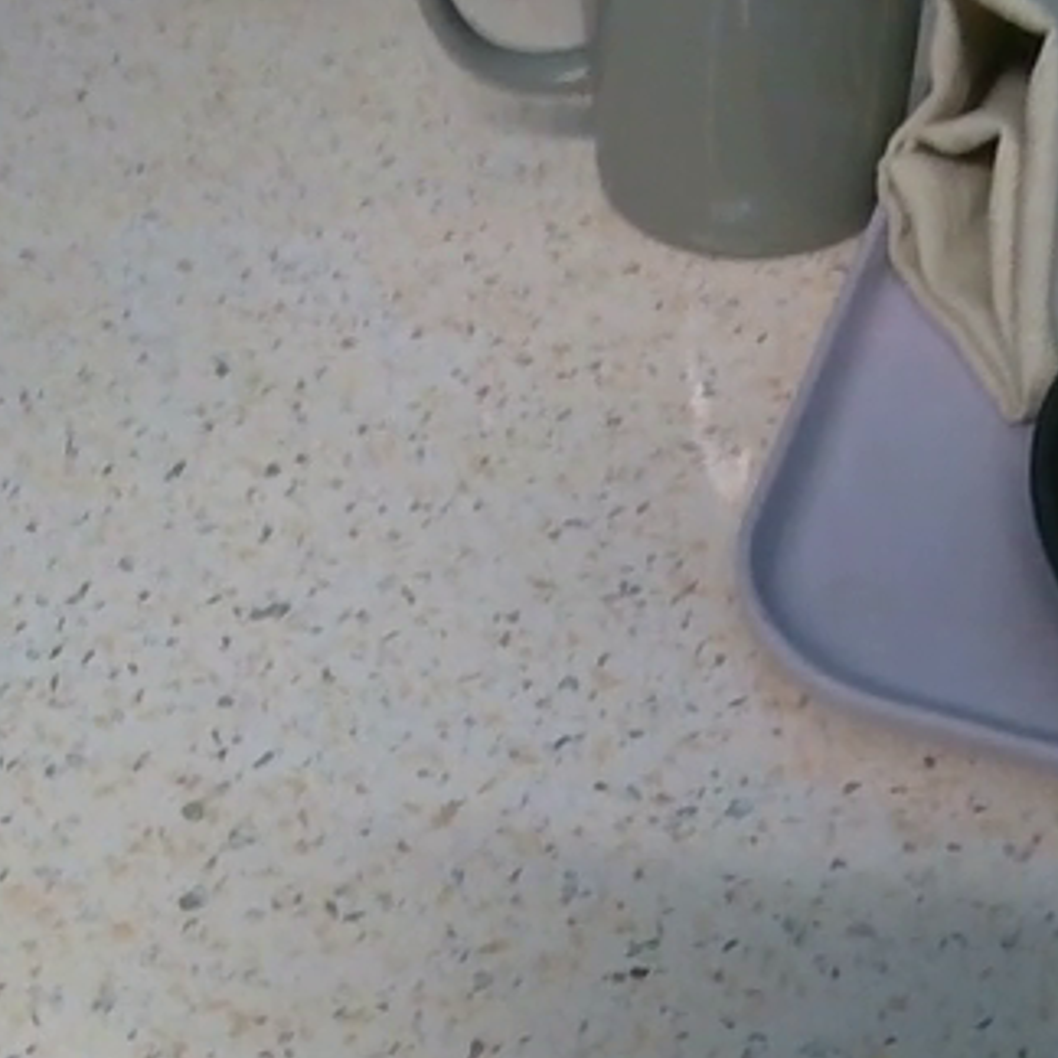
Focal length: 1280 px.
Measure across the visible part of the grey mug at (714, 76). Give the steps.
True size ≈ 10.1 cm
Edges: (471, 76), (909, 76)
Apparent size = 909 − 471 = 438 px
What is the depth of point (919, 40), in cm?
28.2
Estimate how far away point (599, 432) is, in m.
0.27
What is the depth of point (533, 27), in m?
0.37
